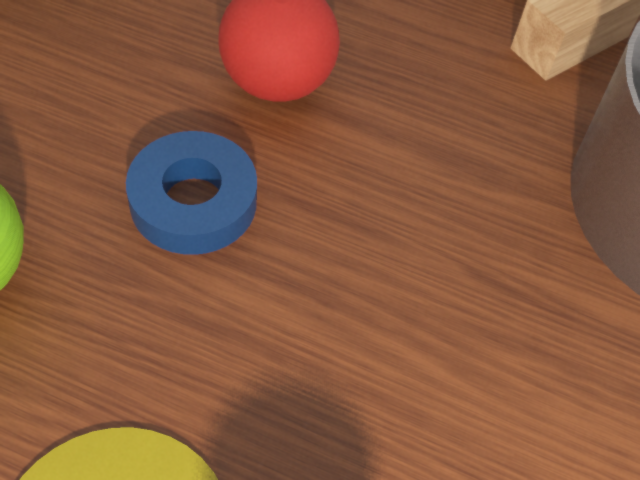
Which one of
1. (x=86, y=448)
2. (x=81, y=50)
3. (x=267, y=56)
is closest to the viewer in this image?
(x=86, y=448)

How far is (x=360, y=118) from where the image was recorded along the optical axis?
0.523 metres

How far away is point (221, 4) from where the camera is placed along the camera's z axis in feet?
1.867

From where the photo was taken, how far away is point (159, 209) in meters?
0.452

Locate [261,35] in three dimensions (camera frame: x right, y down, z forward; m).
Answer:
(-0.032, -0.113, 0.474)

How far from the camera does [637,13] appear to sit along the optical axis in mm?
562

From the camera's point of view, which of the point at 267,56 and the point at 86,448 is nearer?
the point at 86,448

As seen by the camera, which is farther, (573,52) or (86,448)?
(573,52)

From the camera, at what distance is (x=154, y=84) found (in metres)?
0.526

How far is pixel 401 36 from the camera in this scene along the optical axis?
0.565m

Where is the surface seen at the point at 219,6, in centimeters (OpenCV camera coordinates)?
(-6.7, -15.5, 56.8)

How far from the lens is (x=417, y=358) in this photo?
437mm

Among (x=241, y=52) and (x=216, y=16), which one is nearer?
(x=241, y=52)

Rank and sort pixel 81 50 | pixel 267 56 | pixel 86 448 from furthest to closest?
pixel 81 50 → pixel 267 56 → pixel 86 448

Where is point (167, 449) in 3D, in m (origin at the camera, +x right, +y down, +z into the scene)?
(-0.071, 0.097, 0.397)

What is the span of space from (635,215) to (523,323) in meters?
0.079

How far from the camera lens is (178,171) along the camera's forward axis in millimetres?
479

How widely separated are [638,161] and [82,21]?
35.0cm

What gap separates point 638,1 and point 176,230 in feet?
1.087

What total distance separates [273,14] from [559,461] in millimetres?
278

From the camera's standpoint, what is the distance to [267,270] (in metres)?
0.459

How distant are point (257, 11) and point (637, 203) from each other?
227 mm

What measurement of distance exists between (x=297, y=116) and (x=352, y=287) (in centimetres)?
12.2
